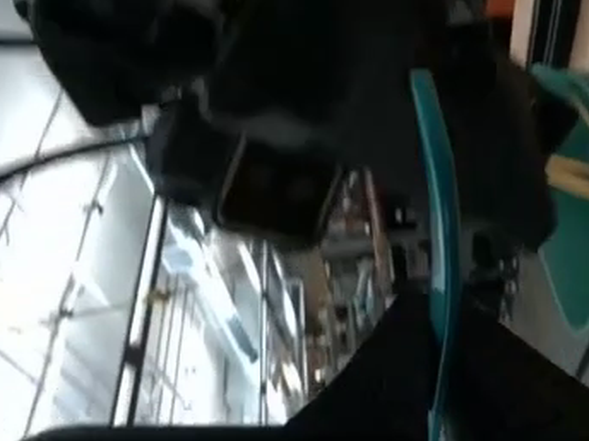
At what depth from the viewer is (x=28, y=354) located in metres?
3.477

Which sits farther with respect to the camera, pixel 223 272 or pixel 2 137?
pixel 223 272

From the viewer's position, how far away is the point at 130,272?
14.886 ft

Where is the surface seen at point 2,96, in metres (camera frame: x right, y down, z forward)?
(-1.753, -0.759, 3.725)

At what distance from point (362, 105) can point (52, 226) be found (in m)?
4.012

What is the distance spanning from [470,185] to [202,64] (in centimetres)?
8.3

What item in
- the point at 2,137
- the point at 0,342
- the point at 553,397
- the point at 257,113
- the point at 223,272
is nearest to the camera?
the point at 553,397

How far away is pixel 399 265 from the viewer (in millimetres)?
4090

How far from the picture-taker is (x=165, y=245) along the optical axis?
4.862m

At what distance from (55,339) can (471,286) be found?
2799mm

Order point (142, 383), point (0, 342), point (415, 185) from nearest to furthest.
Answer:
point (415, 185) < point (0, 342) < point (142, 383)

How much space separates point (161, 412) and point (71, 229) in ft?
4.963

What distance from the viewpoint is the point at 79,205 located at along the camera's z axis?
4123 millimetres

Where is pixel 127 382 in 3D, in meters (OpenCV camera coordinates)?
(-1.129, 1.121, 4.066)

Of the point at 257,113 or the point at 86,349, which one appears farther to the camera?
the point at 86,349

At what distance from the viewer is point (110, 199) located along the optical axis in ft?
14.441

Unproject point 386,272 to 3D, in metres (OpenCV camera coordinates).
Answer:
(0.647, 0.366, 3.842)

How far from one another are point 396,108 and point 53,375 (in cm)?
390.5

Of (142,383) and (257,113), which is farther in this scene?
(142,383)

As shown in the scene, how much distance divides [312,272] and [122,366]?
1.717 metres

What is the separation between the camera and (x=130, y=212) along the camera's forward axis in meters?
4.638

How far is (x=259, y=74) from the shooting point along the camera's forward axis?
148 millimetres

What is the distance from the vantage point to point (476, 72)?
0.514 ft
